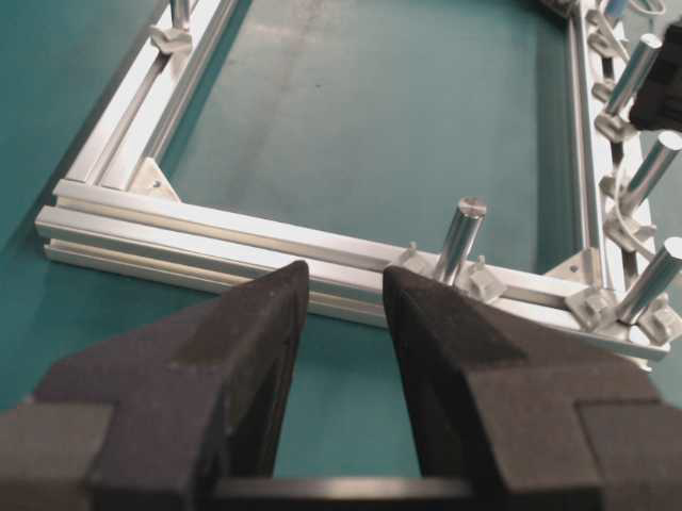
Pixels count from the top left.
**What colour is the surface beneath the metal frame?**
The surface is a dark teal green.

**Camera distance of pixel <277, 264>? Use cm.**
Approximately 32.6 cm

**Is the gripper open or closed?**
The gripper is open, with a gap between its two fingers.

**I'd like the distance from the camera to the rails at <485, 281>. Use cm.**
Approximately 32.8 cm

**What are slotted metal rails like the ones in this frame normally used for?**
Building frames and mounting parts

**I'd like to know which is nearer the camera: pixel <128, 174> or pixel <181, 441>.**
Pixel <181, 441>

